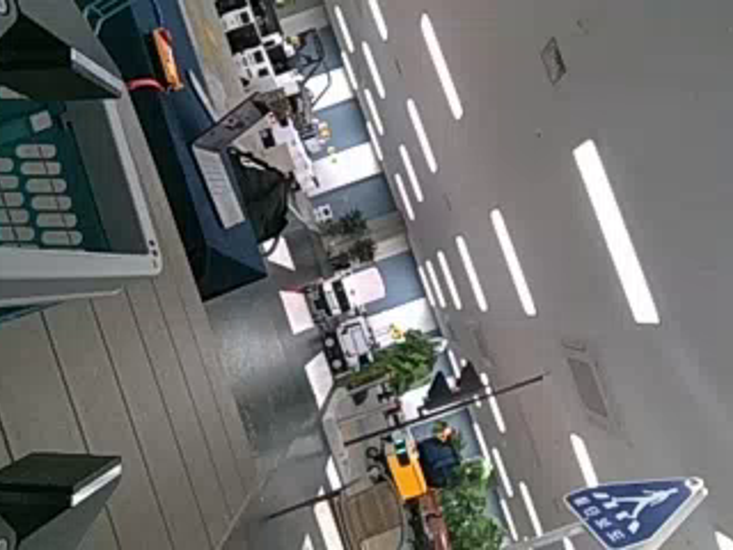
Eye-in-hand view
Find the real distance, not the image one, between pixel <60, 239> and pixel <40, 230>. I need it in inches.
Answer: roughly 0.6 in
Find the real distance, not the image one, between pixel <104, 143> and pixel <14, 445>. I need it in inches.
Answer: roughly 10.3 in
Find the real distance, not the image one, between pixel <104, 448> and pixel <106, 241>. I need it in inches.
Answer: roughly 10.8 in
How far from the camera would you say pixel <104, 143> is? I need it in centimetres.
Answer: About 31.5 cm.
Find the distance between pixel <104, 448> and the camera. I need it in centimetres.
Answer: Pixel <104, 448> sits about 49.0 cm away.
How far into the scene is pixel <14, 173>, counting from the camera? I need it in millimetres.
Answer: Maybe 320 mm.
